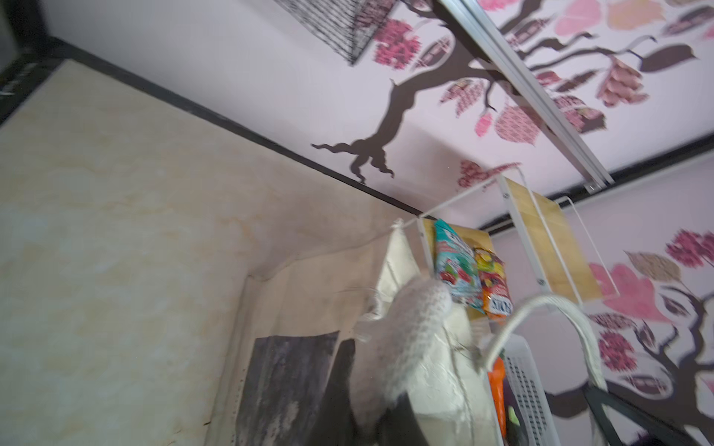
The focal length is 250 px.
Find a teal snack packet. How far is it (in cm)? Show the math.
Position in the image: (454, 267)
Edges: (445, 222), (463, 302)
Apparent span = sqrt((463 - 445)^2 + (302 - 222)^2) = 82 px
Real span ≈ 15.4 cm
Depth = focal length * real span / apparent span = 250 * 15.4 / 82 = 47.0 cm
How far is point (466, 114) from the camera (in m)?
0.564
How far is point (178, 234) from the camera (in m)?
0.389
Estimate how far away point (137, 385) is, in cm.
30.4
